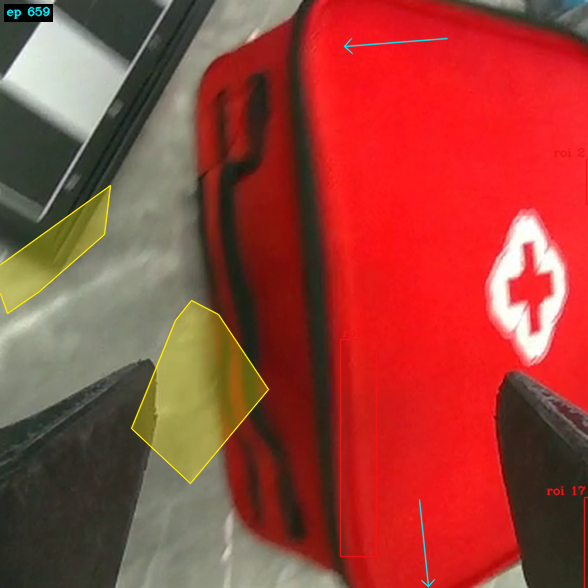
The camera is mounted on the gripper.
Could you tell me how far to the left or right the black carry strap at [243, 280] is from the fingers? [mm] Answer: From here, 40 mm left.
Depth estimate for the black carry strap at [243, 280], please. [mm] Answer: Close to 275 mm.
